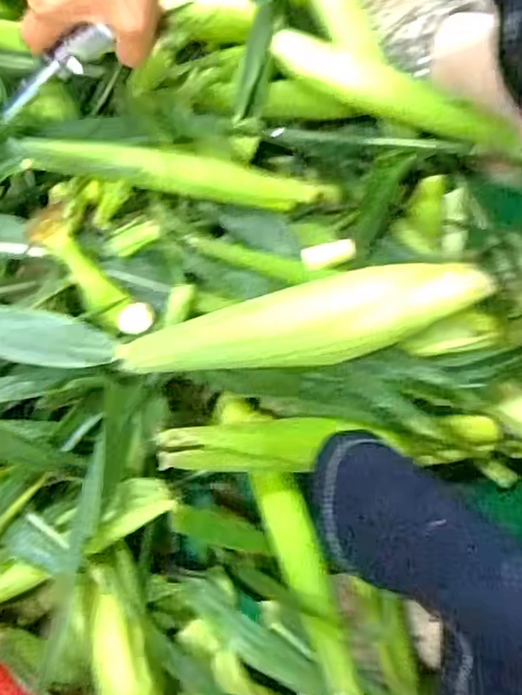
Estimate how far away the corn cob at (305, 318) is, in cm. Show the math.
Opposite edges: (130, 372), (484, 271)
Physical size ≈ 22.2 cm
Size in pixels = sqrt((484 - 130)^2 + (372 - 271)^2) = 368 px
Focal length ≈ 670 px
Depth = focal length * physical size / size in pixels = 670 * 22.2 / 368 = 40.4 cm
